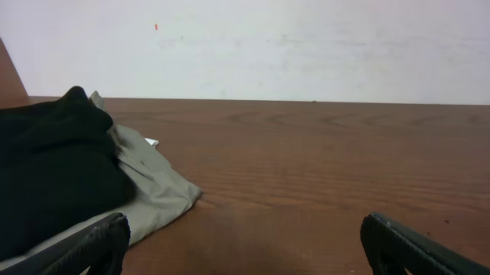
gap between jaw tips and the black fabric at column 65, row 183? Round it. 23 cm
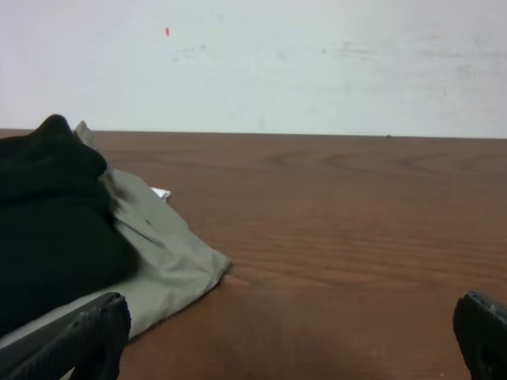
gap between jaw tips and the black fabric at column 40, row 251? Round it. 23 cm
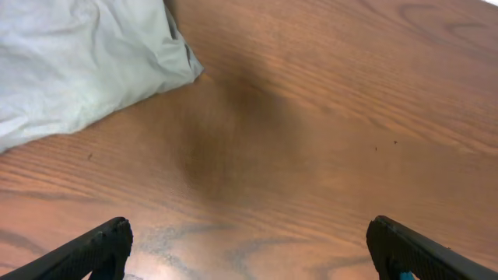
gap between jaw tips and the white cloth at column 96, row 54? Round it. 27 cm
